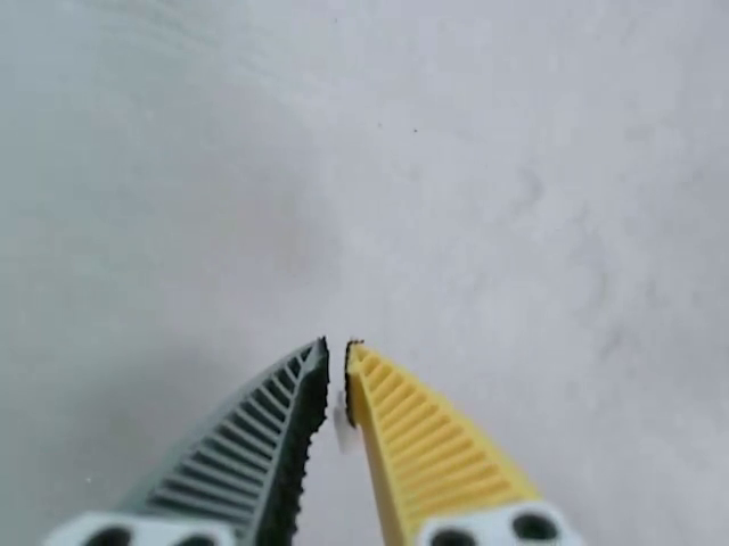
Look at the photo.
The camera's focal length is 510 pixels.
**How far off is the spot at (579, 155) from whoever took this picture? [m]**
0.170 m

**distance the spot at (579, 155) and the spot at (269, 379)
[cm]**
12.4 cm

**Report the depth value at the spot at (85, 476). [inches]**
7.4 in

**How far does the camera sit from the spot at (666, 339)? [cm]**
16.7 cm

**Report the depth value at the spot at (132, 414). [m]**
0.188 m

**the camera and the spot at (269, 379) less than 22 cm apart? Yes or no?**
yes

